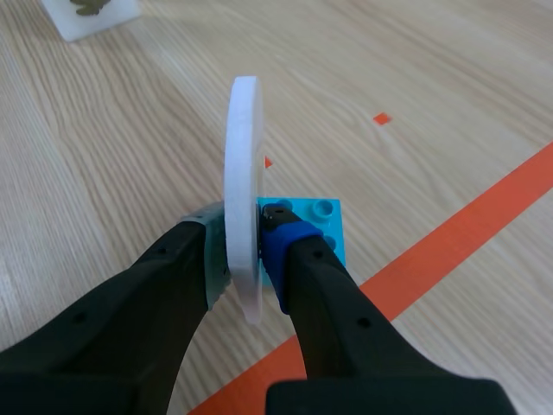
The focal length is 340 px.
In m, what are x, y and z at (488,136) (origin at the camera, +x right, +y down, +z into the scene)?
(0.129, -0.044, 0.209)

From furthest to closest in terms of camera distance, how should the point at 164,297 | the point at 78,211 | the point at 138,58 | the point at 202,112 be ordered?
the point at 138,58 → the point at 202,112 → the point at 78,211 → the point at 164,297

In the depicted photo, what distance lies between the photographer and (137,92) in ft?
0.74

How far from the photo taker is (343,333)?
0.06m

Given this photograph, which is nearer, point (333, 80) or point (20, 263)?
point (20, 263)

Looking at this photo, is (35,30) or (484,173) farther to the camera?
(35,30)

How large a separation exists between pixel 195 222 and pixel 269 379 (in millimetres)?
74

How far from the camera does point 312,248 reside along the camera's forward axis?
0.09 m

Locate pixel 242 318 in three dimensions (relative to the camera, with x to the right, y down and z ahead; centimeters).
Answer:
(-1.7, 4.9, 14.7)

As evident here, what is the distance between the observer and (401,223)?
17.4 cm

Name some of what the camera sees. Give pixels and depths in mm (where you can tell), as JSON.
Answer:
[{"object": "small turquoise studded plastic brick", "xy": [322, 226]}, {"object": "white arch-topped plastic plaque", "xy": [243, 155], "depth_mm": 88}]

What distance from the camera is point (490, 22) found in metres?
0.28

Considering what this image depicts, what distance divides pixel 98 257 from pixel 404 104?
203 millimetres

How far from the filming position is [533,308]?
15.1cm

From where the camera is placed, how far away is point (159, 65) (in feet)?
0.80

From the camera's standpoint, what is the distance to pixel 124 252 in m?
0.16

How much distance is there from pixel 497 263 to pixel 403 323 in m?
0.06

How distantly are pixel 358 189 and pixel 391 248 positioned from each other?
0.04 m
